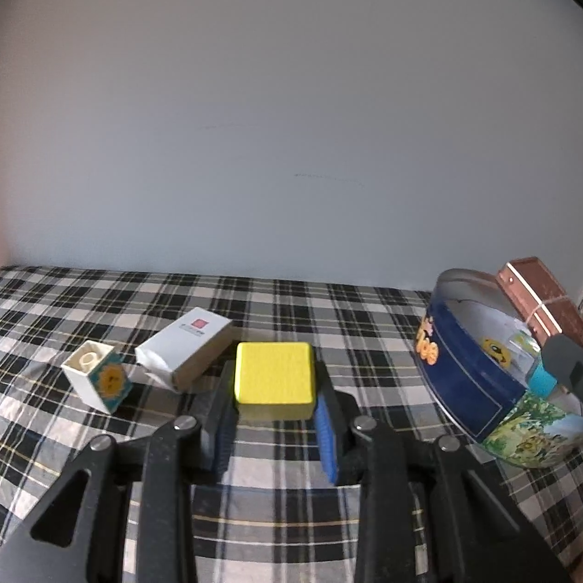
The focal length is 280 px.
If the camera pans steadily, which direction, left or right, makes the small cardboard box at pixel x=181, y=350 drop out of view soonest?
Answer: right
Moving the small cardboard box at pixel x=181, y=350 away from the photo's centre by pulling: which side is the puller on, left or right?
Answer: left
